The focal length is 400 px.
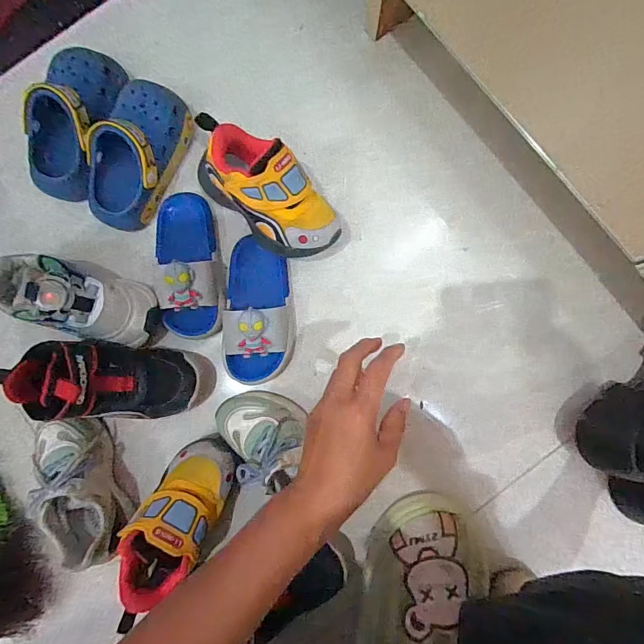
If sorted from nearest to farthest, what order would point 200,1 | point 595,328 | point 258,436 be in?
1. point 258,436
2. point 595,328
3. point 200,1

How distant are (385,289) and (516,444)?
9.50 inches

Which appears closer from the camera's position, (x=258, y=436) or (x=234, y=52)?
(x=258, y=436)

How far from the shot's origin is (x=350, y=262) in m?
0.49

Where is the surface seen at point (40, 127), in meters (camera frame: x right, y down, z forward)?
(-0.313, -0.216, 0.444)

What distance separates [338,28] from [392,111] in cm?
12.8

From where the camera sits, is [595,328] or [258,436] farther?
[595,328]

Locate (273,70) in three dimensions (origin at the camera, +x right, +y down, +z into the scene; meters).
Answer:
(-0.063, -0.323, 0.514)

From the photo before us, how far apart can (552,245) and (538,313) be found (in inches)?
3.27

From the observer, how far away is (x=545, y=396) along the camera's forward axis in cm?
48.0

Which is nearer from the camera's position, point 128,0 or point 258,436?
point 258,436

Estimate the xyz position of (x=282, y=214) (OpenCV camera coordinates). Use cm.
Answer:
(-4.1, -11.3, 42.1)

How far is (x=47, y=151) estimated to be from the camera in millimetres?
454

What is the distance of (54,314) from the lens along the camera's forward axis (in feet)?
1.40

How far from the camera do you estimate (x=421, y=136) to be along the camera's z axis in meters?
0.50

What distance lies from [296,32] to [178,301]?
1.238 feet

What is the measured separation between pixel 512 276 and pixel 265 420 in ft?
1.10

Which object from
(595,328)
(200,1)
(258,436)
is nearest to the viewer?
(258,436)

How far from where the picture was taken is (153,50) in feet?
1.65

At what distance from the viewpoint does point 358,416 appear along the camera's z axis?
28.5cm

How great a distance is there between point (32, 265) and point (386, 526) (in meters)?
0.47

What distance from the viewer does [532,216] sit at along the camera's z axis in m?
0.49

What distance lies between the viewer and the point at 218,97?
0.50 meters
